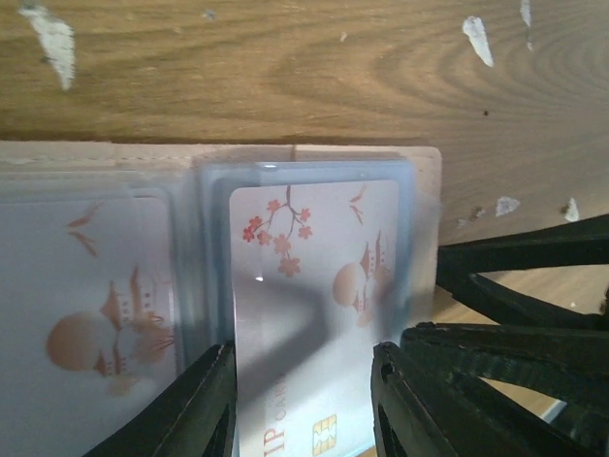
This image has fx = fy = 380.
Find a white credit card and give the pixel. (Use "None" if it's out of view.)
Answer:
column 313, row 305
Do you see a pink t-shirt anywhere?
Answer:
Nope
